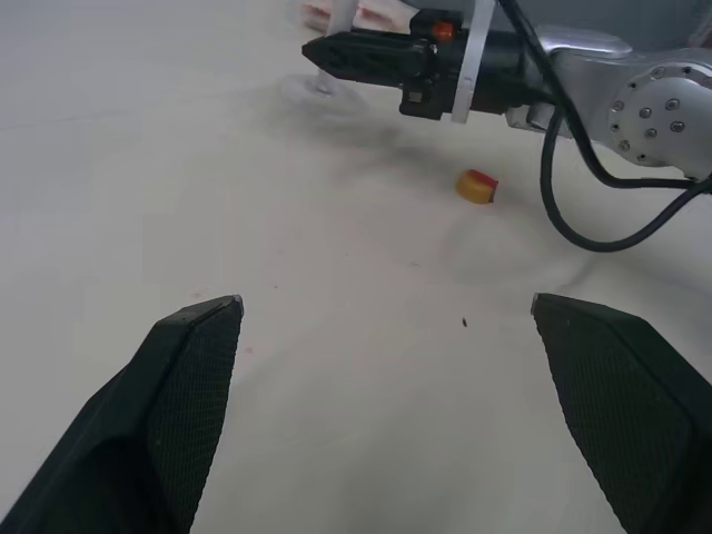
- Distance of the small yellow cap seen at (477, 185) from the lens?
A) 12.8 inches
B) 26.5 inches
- A) 12.8 inches
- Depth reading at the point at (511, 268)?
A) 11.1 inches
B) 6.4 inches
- A) 11.1 inches
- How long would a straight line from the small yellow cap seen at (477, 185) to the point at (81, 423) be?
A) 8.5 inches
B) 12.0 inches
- B) 12.0 inches
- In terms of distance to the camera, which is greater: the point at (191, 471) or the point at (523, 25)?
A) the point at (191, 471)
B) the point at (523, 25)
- B) the point at (523, 25)
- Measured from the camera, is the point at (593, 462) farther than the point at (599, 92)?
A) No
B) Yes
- A) No
